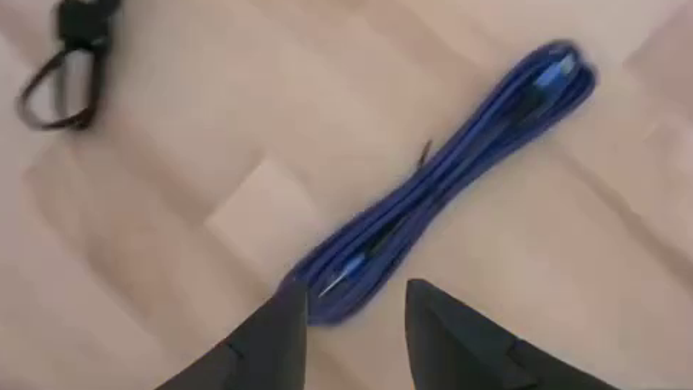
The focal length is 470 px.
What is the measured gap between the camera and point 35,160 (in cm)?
21.0

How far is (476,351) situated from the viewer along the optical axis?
7.1 centimetres

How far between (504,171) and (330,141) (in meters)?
0.079

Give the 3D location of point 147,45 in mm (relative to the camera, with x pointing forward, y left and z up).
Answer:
(216, 94, 70)

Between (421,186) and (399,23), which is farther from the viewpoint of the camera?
(399,23)

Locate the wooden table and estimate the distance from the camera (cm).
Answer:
[218,58], 21.6 cm

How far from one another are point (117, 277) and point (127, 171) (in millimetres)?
49

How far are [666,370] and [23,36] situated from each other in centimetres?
32.9

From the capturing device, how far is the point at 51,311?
0.203 metres

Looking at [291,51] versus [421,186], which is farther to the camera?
[291,51]

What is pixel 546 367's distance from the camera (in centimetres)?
6.7

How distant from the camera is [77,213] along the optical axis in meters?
0.208

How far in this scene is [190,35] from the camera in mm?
217

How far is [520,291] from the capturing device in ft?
0.680

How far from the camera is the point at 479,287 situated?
0.207 meters

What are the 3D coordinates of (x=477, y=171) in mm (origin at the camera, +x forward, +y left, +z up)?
(202, -55, 9)

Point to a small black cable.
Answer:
(74,38)

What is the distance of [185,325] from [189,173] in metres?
0.069
